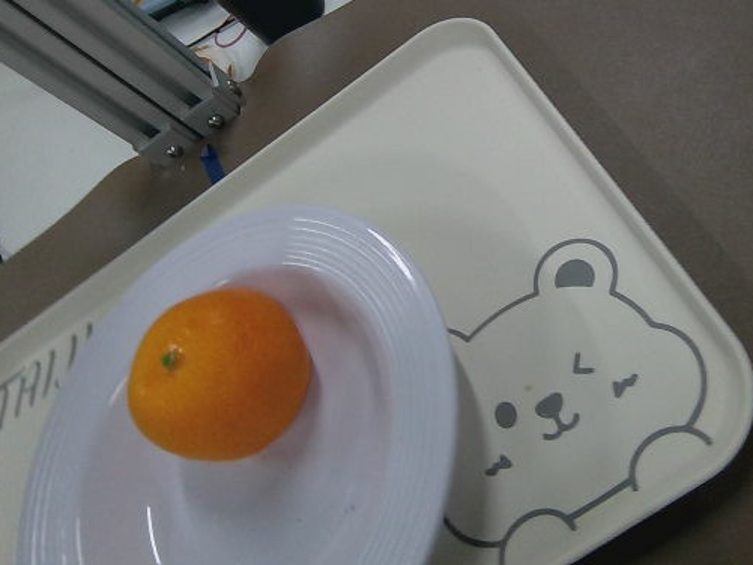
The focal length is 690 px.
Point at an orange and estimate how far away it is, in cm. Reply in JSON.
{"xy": [220, 377], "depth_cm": 27.4}
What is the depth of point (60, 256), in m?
0.445
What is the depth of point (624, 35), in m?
0.336
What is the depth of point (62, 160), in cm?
70.2
